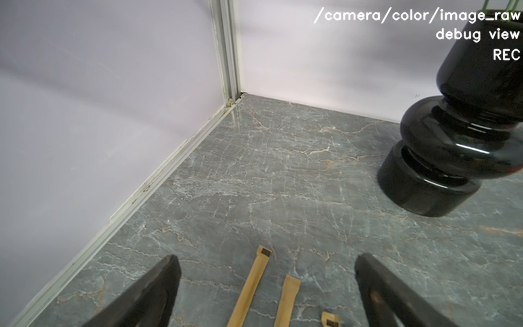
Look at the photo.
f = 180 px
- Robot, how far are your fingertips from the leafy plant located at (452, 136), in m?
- 0.204 metres
